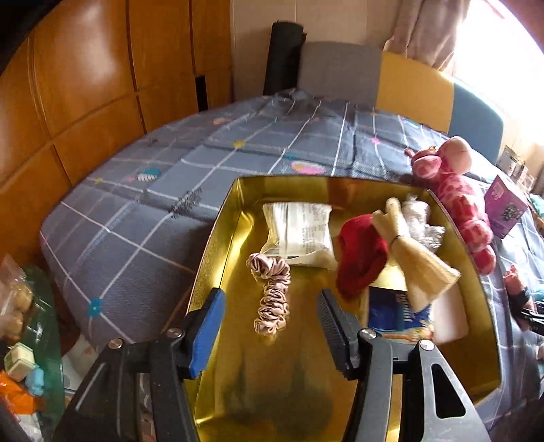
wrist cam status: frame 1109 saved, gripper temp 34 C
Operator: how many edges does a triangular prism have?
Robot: Nine edges
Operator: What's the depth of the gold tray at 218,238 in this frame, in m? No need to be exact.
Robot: about 0.20 m
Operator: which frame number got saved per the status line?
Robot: Frame 1109 was saved.
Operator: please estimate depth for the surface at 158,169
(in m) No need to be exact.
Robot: about 0.38 m
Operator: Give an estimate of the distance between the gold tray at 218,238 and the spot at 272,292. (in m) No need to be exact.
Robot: about 0.08 m
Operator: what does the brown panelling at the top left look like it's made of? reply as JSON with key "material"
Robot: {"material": "wood"}
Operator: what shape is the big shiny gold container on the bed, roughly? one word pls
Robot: Rectangular
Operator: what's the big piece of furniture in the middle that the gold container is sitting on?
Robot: It's a bed with a grey patterned cover.
